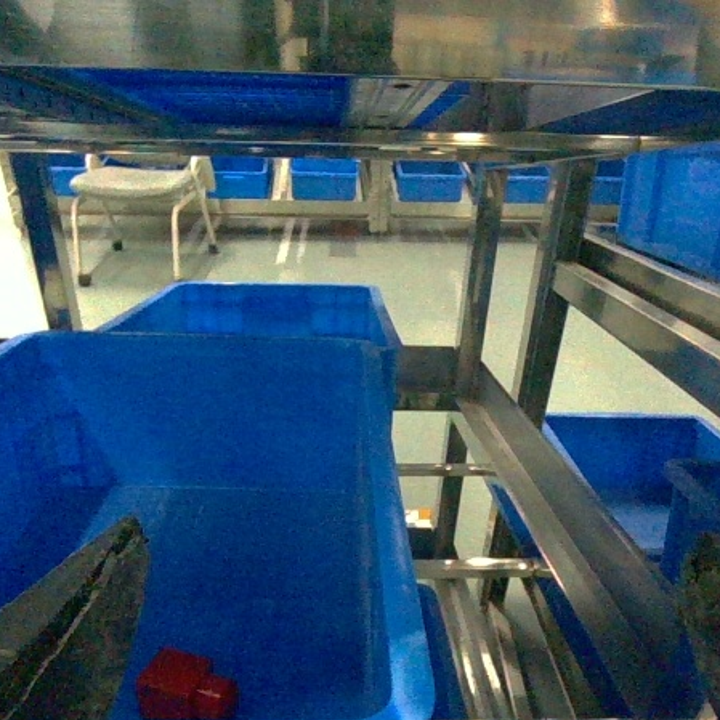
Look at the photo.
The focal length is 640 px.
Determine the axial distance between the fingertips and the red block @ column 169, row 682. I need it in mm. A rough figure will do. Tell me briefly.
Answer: The axial distance from the jaws to the red block @ column 169, row 682 is 171 mm.
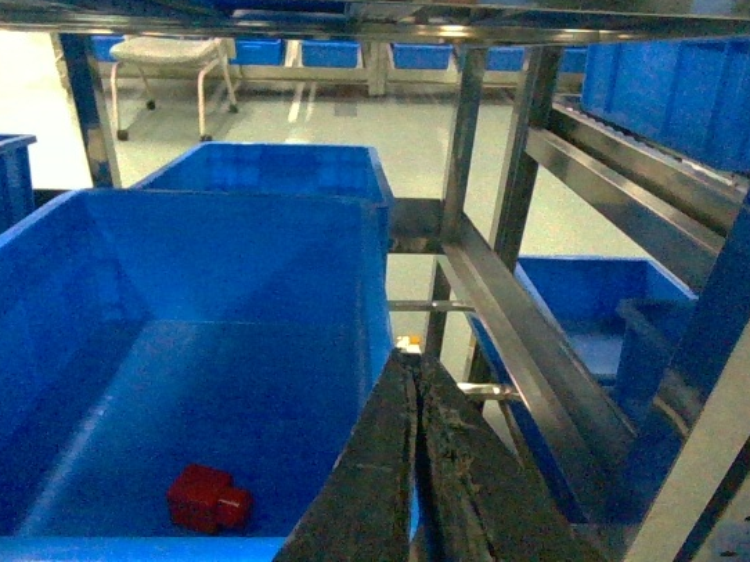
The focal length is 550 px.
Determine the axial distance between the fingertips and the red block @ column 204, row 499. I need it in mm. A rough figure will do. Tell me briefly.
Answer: The axial distance from the jaws to the red block @ column 204, row 499 is 169 mm.
